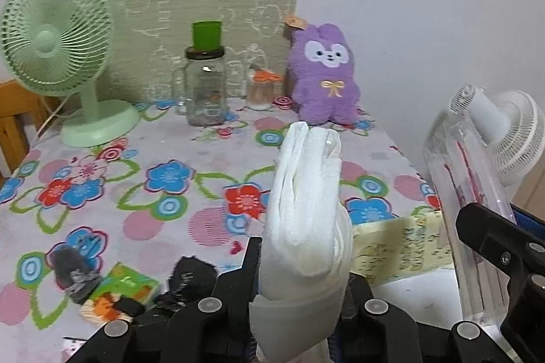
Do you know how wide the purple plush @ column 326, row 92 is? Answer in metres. Approx. 0.117 metres.
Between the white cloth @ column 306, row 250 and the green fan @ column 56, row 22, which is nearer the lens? The white cloth.
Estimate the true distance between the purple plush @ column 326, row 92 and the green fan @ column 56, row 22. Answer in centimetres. Approx. 47.8 centimetres.
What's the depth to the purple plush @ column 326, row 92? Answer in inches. Approx. 22.1 inches.
